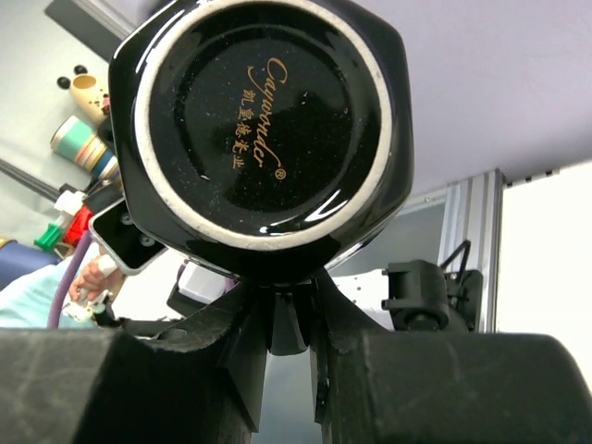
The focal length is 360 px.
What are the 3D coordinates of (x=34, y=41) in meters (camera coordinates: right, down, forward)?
(-1.439, -0.956, 1.918)

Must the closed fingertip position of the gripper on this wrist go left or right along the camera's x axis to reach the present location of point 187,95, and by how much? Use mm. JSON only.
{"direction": "left", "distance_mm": 18}

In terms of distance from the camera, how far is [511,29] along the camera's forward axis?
0.44 m

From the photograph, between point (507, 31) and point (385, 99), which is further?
point (507, 31)

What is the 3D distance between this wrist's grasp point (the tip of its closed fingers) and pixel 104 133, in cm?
14.6

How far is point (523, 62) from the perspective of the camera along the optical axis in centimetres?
46.6

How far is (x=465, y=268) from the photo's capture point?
56.3 centimetres

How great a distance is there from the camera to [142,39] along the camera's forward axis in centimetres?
6.9

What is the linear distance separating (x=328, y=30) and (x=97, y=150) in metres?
2.32

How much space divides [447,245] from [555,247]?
165 millimetres

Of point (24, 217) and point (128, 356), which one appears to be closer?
point (128, 356)

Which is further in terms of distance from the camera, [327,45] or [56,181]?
[56,181]

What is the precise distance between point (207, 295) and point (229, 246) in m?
0.42

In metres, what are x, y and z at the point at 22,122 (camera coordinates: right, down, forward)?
(-1.480, -0.514, 1.887)

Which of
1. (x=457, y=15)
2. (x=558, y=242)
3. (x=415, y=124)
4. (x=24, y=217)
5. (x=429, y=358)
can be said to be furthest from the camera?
(x=24, y=217)

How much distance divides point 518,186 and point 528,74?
180mm

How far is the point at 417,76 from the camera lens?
52.6cm

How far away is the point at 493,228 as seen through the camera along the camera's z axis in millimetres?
566

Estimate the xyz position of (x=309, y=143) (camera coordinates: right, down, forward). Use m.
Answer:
(0.001, -0.015, 0.073)

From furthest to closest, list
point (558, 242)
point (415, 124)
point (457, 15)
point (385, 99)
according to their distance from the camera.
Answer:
point (415, 124), point (558, 242), point (457, 15), point (385, 99)

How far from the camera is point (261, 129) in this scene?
0.07 metres

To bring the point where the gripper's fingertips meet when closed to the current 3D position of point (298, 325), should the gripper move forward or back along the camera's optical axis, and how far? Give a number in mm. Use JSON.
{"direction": "back", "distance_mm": 33}

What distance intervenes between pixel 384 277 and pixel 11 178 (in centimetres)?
213.5

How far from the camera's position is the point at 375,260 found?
74.2 centimetres

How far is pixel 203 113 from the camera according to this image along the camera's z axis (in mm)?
73

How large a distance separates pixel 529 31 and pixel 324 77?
49.4cm

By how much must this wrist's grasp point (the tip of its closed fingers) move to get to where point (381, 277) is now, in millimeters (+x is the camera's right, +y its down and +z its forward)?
(103, 54, 309)
